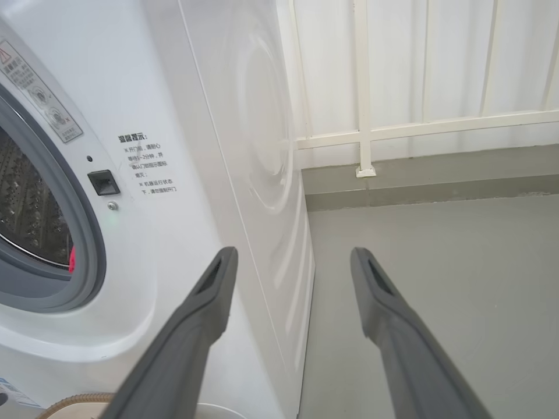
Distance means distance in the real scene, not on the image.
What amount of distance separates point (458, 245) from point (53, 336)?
3.118 feet

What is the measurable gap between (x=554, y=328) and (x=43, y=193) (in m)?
1.12

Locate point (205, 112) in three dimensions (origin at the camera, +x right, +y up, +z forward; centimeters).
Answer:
(-5.9, 7.7, 23.8)

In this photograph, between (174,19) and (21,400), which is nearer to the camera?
(174,19)

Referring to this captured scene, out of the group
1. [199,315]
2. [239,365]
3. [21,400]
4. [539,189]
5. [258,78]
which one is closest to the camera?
[199,315]

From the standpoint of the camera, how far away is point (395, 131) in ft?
3.68

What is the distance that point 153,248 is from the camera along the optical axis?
10.16 inches

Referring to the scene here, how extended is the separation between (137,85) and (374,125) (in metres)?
1.17

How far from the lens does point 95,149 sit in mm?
241

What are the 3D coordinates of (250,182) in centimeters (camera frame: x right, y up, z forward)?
(-3.3, 3.0, 32.9)

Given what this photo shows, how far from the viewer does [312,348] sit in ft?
1.95

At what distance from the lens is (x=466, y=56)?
3.430 feet

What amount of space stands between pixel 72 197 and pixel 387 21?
1194mm

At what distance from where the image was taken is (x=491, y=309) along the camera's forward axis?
0.60 metres

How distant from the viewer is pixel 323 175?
1.25 m

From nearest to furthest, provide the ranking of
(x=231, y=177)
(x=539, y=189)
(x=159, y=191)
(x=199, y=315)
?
(x=199, y=315), (x=159, y=191), (x=231, y=177), (x=539, y=189)

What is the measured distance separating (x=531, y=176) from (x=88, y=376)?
130.7 centimetres

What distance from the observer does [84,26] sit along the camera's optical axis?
179 mm

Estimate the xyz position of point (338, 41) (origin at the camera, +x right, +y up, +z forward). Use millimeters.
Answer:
(218, 631, 1114)

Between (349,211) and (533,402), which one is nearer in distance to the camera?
(533,402)

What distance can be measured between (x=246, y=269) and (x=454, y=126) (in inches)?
43.66

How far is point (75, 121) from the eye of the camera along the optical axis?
232mm
